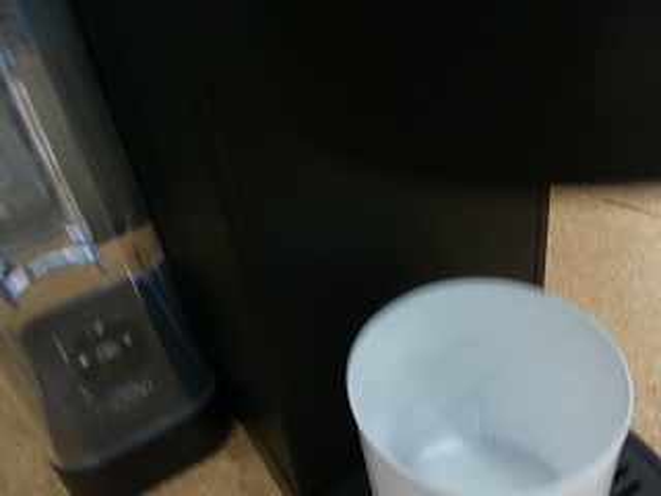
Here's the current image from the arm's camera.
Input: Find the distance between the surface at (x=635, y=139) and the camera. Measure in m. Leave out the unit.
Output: 0.073
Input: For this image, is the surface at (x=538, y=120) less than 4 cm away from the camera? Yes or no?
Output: no
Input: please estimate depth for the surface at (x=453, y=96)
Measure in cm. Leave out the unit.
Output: 7.5
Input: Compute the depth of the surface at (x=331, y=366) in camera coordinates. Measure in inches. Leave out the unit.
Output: 8.1
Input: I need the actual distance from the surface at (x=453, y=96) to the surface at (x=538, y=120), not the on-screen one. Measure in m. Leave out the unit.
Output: 0.010
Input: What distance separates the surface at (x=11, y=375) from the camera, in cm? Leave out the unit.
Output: 23.4
